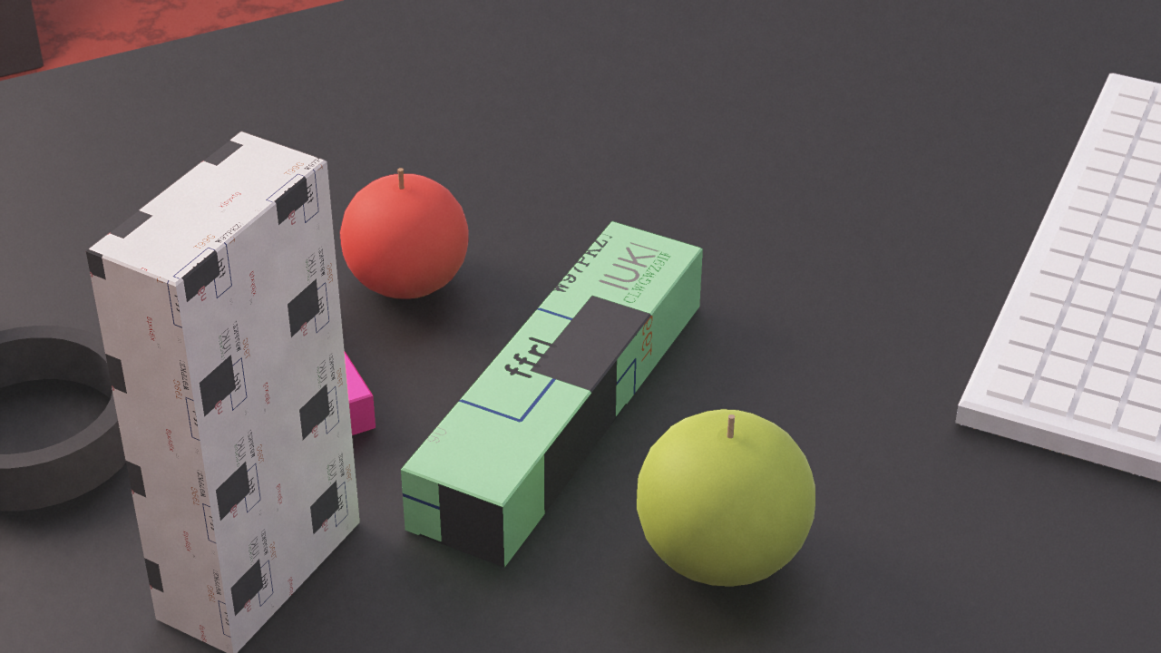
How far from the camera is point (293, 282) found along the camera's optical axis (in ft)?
2.286

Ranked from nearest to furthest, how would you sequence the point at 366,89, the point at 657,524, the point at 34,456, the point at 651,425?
the point at 657,524 → the point at 34,456 → the point at 651,425 → the point at 366,89

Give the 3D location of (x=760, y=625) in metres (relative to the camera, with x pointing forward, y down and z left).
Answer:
(0.760, 0.117, -0.070)

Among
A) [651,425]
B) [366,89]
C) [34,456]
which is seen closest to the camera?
[34,456]

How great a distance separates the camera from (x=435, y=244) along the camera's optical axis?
2.914ft

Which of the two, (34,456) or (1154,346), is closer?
(34,456)

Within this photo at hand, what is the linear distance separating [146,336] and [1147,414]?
0.428 meters

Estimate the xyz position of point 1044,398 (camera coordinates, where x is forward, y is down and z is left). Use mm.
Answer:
(841, 31, -200)

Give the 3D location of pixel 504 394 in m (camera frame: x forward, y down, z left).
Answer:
(0.812, 0.029, 0.032)

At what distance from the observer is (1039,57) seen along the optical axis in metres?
1.095

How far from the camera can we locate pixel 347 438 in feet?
2.526

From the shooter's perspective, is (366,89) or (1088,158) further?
(366,89)

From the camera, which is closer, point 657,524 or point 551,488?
point 657,524

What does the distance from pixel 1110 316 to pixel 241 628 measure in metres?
0.417

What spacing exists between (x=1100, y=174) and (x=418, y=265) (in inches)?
13.71

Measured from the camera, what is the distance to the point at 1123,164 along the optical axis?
98.7 cm

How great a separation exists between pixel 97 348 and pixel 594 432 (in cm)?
22.1

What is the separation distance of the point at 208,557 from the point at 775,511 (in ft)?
0.697

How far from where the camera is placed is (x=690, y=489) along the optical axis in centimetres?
73.9

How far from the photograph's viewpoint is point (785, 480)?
743 mm

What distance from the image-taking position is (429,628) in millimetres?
758

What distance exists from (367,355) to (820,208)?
0.247 metres

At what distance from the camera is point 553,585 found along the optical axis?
77.6cm
